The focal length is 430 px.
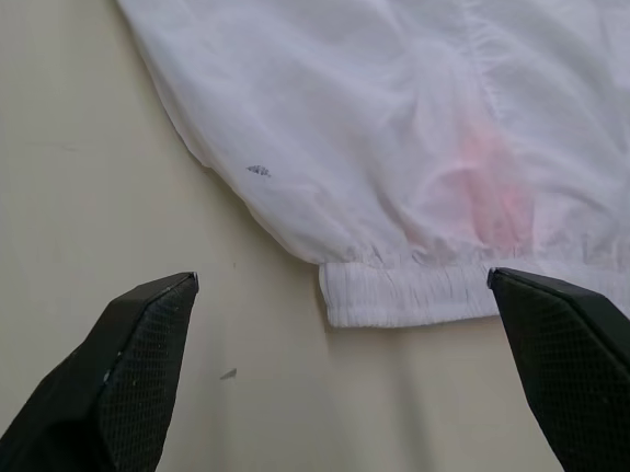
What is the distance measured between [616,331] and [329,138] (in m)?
0.14

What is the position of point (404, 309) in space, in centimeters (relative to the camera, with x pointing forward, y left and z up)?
(17.2, -3.5, -2.9)

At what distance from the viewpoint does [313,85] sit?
195 millimetres

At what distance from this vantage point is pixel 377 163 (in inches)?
7.45

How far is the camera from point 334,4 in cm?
21.9

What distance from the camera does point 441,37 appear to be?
0.793ft

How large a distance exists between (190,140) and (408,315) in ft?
0.38

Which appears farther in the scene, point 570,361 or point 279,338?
point 279,338

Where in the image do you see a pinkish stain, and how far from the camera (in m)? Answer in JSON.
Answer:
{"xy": [481, 185], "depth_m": 0.205}

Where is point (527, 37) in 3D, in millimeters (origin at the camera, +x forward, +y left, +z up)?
(262, -127, 118)

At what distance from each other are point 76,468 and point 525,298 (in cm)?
8.3

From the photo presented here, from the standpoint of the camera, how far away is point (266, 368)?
0.513 ft

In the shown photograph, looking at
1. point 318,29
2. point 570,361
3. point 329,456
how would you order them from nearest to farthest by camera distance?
point 570,361 → point 329,456 → point 318,29

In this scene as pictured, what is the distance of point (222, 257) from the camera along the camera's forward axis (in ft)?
0.55

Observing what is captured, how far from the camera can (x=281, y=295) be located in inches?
6.60

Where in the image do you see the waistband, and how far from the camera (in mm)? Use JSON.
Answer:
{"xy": [416, 296], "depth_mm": 174}

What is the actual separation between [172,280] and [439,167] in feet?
0.48

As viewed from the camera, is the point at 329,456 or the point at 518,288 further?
the point at 329,456

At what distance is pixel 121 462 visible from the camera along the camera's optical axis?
0.06m
